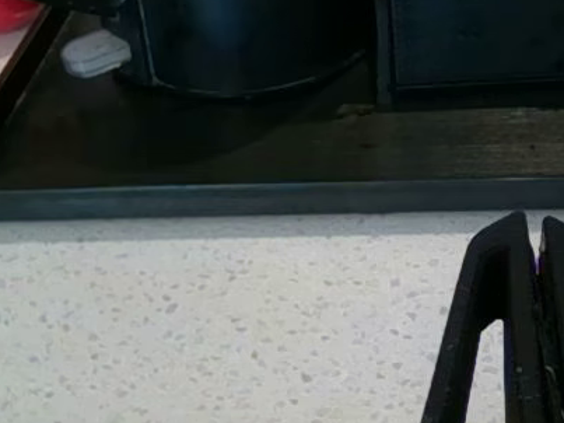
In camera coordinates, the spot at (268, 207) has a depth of 38.2 centimeters.
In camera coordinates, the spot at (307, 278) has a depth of 35.2 centimeters.
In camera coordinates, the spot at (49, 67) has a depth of 48.7 centimeters.
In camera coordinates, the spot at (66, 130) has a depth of 44.1 centimeters.
